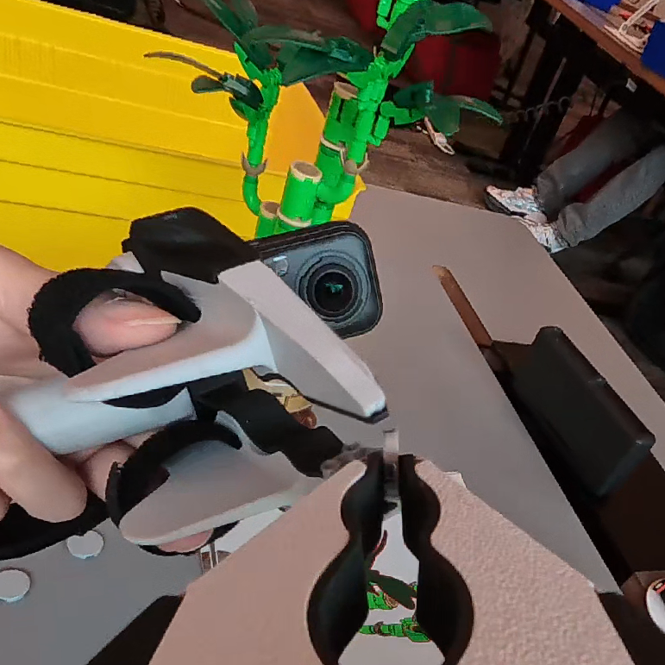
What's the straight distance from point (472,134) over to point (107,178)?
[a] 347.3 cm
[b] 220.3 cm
[a]

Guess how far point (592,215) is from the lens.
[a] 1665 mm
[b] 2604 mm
[b]

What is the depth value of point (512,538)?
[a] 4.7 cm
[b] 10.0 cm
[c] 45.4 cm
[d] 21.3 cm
[b]

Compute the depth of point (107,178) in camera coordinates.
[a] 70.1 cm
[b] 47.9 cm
[b]

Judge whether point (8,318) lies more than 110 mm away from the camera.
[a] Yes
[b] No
[a]

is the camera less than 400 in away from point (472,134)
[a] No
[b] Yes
[b]

